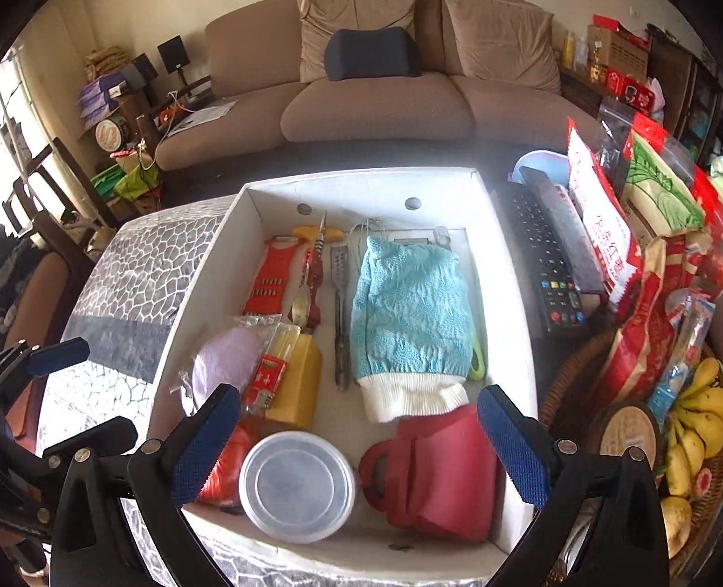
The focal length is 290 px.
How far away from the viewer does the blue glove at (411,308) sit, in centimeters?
About 29.9cm.
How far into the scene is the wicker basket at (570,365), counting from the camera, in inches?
About 8.1in.
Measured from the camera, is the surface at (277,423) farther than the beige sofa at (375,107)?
No.
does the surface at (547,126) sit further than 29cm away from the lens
Yes.
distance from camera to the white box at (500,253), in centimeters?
About 23.5cm.
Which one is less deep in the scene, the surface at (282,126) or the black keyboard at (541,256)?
The black keyboard at (541,256).
